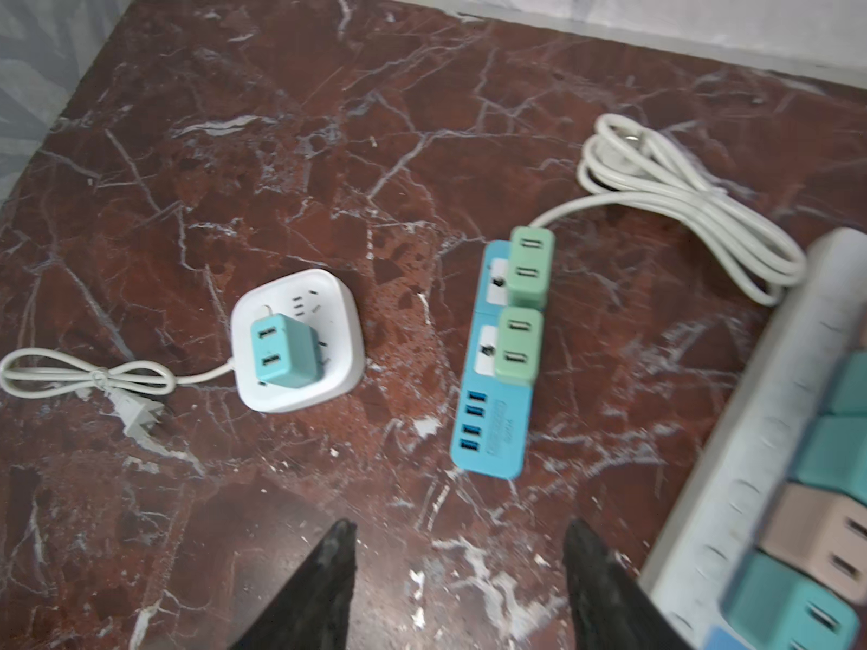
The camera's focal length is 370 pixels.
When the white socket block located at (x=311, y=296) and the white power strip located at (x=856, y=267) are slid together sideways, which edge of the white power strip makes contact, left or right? left
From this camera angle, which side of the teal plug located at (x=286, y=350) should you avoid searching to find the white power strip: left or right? left
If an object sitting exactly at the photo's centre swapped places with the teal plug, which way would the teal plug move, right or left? right
